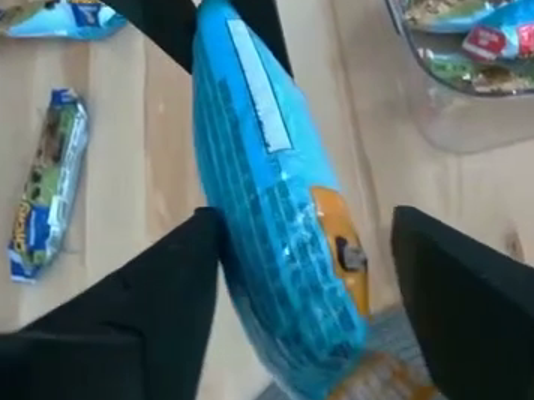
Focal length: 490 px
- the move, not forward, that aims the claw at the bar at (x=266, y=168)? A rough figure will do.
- 1 cm left and 2 cm up
